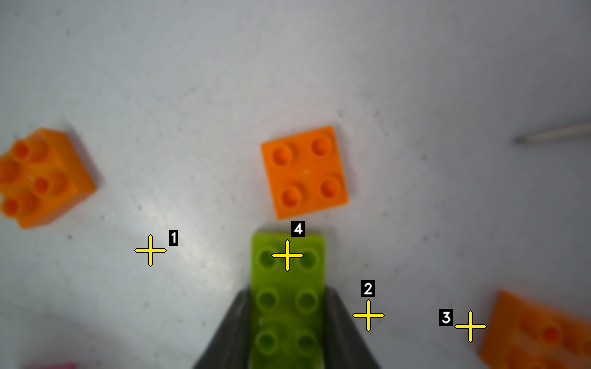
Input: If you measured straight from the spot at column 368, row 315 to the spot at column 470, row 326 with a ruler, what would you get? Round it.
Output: about 5 centimetres
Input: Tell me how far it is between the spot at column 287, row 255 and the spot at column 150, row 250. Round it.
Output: about 7 centimetres
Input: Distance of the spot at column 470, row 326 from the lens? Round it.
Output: about 9 centimetres
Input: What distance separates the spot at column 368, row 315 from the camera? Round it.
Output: about 10 centimetres
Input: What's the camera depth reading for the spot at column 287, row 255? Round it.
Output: about 8 centimetres
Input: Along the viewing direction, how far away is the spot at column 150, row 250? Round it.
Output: about 10 centimetres
